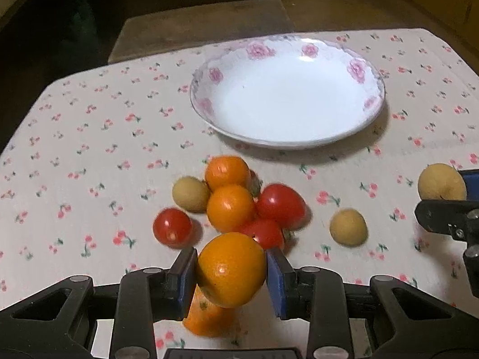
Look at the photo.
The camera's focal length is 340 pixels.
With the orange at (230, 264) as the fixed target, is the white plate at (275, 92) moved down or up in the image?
down
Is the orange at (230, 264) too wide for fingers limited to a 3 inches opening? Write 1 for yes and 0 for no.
0
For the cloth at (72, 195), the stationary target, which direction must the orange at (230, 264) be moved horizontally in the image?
left
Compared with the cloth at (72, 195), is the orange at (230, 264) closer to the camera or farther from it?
closer
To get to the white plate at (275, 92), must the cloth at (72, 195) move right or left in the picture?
right
